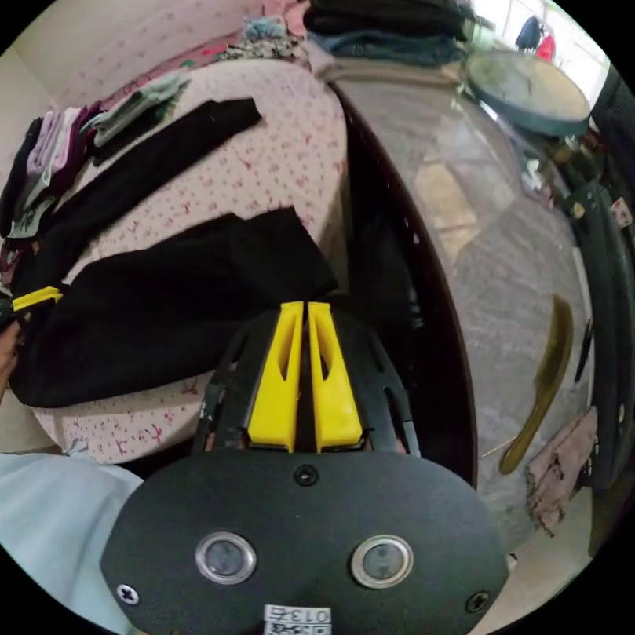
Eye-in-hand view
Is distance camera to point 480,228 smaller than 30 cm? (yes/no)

yes

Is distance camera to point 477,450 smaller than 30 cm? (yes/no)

yes

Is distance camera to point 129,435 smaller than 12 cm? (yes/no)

no

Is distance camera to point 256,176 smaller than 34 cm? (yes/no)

yes

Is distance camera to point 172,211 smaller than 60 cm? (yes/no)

yes

